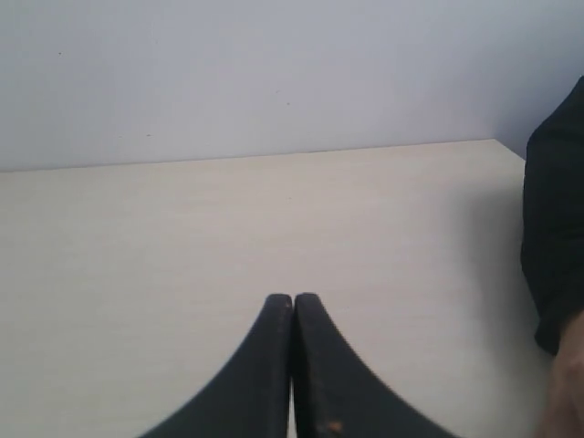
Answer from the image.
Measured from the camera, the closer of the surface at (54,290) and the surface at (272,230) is the surface at (54,290).
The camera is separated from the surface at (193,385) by 13 inches.
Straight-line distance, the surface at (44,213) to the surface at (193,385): 13 inches.
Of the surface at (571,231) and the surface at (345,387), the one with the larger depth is the surface at (571,231).
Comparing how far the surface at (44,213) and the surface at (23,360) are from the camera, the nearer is the surface at (23,360).
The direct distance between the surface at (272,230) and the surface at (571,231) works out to 12 inches.
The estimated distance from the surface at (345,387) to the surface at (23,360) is 15 inches.
